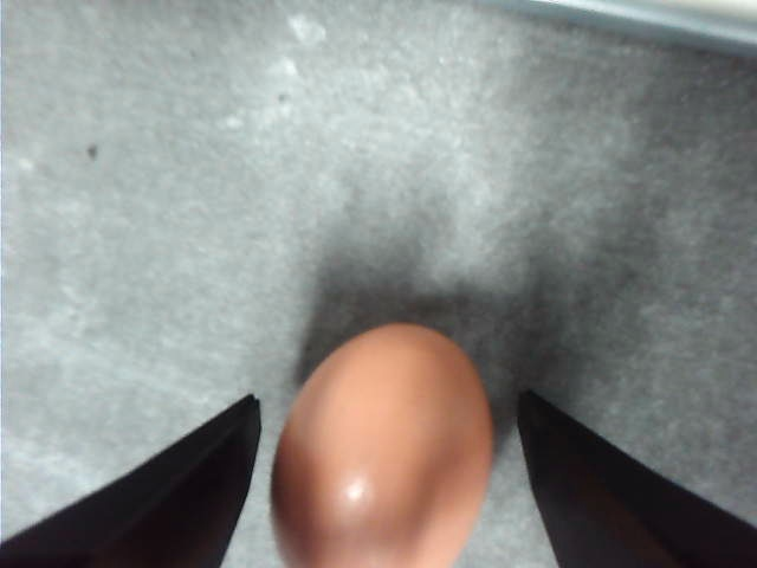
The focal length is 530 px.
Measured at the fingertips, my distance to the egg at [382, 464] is 1.2 inches.
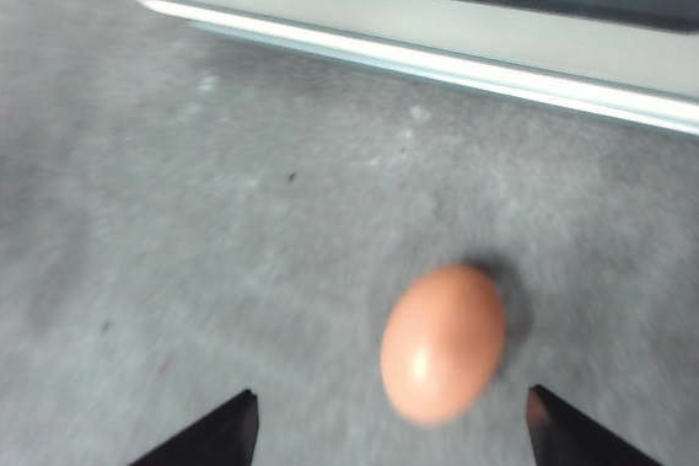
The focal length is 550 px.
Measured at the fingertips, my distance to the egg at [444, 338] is 2.8 inches.
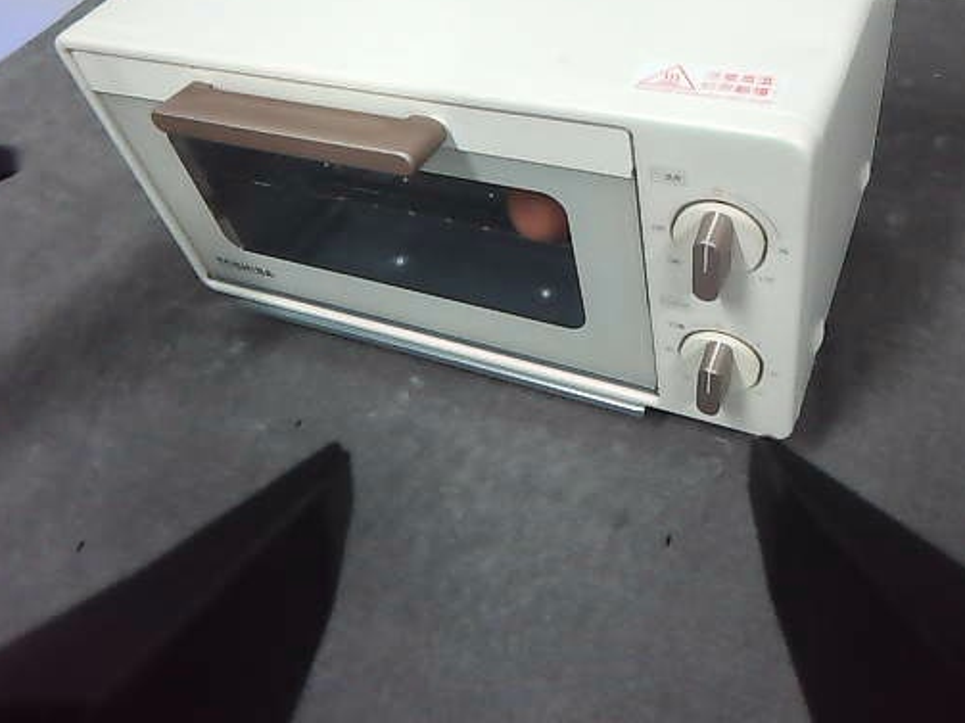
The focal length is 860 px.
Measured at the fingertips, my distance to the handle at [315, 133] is 10.1 inches.
